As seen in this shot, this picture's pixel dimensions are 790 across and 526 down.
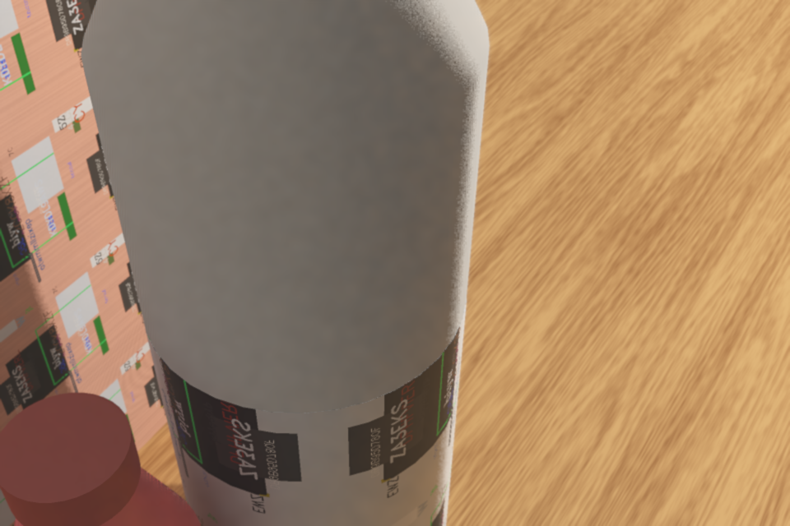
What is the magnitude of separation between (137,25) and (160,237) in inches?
1.79

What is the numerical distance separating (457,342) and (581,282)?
9.71 inches

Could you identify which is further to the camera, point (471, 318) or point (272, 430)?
point (471, 318)

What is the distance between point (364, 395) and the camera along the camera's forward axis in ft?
0.76

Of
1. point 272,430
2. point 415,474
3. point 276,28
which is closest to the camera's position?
point 276,28

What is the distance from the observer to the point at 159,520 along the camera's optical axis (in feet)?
0.76

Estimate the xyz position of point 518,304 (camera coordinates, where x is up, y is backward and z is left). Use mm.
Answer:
(-21, -476, -62)

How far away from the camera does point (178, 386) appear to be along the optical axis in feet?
0.80

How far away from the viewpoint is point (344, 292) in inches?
8.09

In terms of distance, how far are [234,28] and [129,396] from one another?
24.8 cm

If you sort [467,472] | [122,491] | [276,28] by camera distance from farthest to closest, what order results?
[467,472] > [122,491] > [276,28]

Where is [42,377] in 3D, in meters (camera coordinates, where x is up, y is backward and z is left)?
(-0.040, -0.336, 0.124)

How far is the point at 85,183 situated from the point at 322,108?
16.8cm

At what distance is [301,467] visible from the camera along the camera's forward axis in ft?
0.81

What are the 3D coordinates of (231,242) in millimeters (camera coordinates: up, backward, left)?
(4, -195, 33)

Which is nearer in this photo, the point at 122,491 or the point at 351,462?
the point at 122,491

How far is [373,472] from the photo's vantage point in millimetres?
254

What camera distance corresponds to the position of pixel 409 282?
0.702 feet

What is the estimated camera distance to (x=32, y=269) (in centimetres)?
31.2

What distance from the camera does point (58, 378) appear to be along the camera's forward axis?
34.4 cm

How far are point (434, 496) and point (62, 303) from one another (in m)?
0.14

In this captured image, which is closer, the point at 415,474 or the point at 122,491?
the point at 122,491

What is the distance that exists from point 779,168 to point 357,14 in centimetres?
45.1
